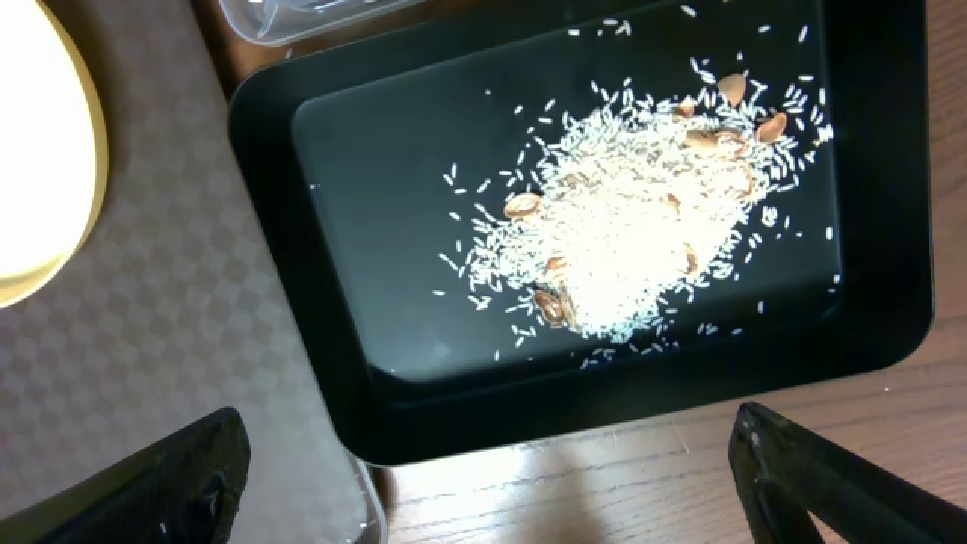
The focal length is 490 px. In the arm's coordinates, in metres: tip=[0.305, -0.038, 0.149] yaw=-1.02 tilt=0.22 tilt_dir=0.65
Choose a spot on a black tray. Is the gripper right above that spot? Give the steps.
Black tray: at (357, 118)
Where the gripper would land: (487, 272)
Gap right in the picture ≈ -0.062 m
Gap up in the picture ≈ 0.075 m
Picture right, in the arm's axes = (cos(yaw), sin(yaw)) = (cos(-1.02), sin(-1.02)) = (0.523, -0.852)
Picture up, in the arm's axes = (-sin(yaw), cos(yaw)) = (0.852, 0.523)
Move = gap right · picture right + gap up · picture up = -0.062 · (0.523, -0.852) + 0.075 · (0.852, 0.523) = (0.031, 0.092) m
New position = tip + move = (0.305, -0.038) + (0.031, 0.092) = (0.336, 0.054) m
Distance to move = √(0.031² + 0.092²) = 0.097 m
Lined up (within 0.02 m)? 0.097 ≥ 0.02, so no
